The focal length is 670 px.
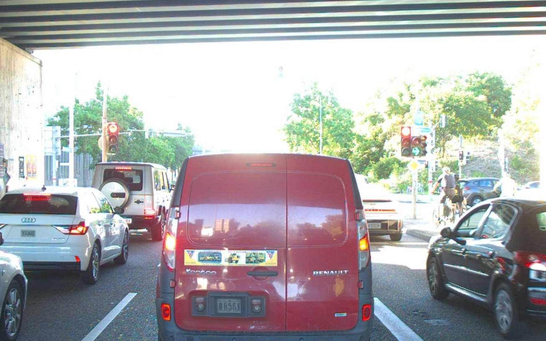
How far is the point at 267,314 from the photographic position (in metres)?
5.01

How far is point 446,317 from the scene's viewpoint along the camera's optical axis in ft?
25.9

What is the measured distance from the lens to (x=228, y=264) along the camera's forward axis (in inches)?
198

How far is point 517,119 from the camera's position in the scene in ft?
176

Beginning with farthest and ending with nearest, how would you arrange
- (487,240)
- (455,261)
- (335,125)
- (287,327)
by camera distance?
1. (335,125)
2. (455,261)
3. (487,240)
4. (287,327)

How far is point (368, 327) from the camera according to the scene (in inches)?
200

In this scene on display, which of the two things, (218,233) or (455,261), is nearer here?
(218,233)

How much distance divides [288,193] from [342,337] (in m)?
1.11

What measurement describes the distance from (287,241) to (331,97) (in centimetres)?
6856

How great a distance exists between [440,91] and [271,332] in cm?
6731

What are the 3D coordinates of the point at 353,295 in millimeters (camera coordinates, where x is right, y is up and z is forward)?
(611, -911, 5106)

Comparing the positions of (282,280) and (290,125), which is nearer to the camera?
(282,280)

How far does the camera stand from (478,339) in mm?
6811

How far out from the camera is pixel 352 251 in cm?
514

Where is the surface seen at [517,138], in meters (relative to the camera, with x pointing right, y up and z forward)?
(20.34, 2.52, 56.13)

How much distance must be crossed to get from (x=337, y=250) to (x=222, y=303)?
3.12 feet

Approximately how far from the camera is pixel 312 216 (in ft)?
16.8

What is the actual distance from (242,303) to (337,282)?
0.74 metres

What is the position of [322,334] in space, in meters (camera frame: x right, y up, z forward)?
(0.37, -1.16, 4.99)

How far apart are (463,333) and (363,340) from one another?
2.44 metres

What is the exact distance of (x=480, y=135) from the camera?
73.9 metres

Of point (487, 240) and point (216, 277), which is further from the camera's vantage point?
point (487, 240)

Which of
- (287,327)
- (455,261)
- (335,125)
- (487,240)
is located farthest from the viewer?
(335,125)
